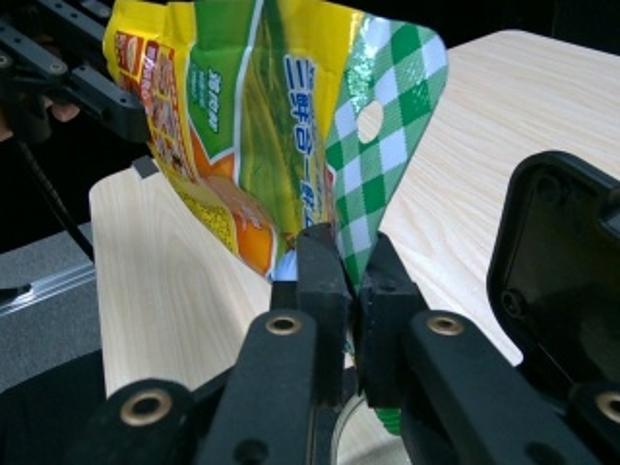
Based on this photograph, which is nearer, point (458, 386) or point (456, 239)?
point (458, 386)

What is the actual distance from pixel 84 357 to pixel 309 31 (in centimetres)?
41.4

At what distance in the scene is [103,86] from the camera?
19.7 cm

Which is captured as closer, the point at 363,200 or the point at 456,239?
the point at 363,200

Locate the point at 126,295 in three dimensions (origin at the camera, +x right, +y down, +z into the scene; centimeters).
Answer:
(-14.4, 5.0, 32.6)

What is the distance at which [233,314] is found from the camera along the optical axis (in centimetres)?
29.5

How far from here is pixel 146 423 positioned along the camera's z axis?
53 mm

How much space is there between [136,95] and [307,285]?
0.164m

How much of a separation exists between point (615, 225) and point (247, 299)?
241mm

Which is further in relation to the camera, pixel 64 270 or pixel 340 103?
pixel 64 270

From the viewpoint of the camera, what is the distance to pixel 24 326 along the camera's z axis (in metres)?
1.158

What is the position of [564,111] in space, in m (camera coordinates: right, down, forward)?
(0.249, -0.119, 0.415)

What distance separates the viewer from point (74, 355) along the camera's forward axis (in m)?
1.058

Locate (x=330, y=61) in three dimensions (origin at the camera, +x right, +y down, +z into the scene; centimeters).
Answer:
(0.4, -3.8, 9.2)

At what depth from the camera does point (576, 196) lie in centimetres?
10.5

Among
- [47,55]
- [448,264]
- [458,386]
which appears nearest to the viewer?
[458,386]

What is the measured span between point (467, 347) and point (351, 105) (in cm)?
5.1

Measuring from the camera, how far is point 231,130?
0.509 feet

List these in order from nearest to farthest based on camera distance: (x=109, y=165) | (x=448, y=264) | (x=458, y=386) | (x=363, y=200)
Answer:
(x=458, y=386), (x=363, y=200), (x=448, y=264), (x=109, y=165)

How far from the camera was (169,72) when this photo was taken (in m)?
0.173

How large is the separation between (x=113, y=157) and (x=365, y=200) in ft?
4.241

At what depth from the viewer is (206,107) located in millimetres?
161

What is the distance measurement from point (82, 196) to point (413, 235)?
1.210 m
